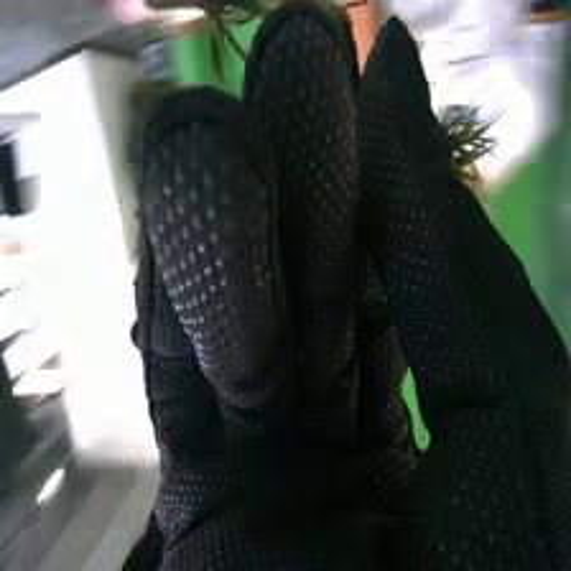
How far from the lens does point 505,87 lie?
2.173 feet

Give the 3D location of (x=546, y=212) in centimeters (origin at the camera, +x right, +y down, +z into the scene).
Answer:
(69.1, -10.6, 76.3)

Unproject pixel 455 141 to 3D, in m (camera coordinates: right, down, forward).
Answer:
(0.406, -0.195, 0.697)

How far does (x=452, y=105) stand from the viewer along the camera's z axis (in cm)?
68.7

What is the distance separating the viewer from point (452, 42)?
0.664 meters

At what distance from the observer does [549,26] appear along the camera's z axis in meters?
0.627

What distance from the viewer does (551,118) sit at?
2.192ft

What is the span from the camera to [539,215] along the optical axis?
0.773 metres

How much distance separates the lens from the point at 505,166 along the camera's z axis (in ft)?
2.276

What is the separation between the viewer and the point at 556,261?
0.769 m

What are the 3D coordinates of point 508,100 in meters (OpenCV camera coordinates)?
(0.514, -0.240, 0.666)

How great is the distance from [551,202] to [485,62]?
0.306 meters

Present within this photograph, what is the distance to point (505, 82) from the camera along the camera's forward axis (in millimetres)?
660
